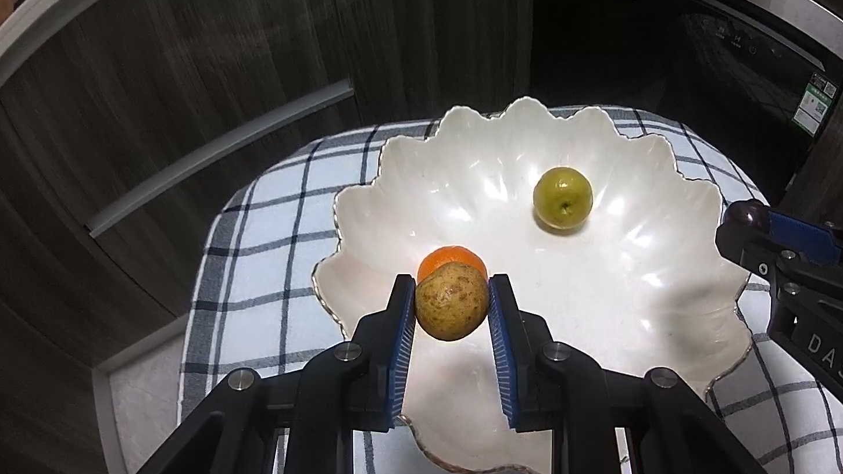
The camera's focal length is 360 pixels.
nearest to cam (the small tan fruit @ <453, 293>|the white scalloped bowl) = small tan fruit
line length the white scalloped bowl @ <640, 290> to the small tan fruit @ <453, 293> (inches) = 8
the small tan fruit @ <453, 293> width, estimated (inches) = 1
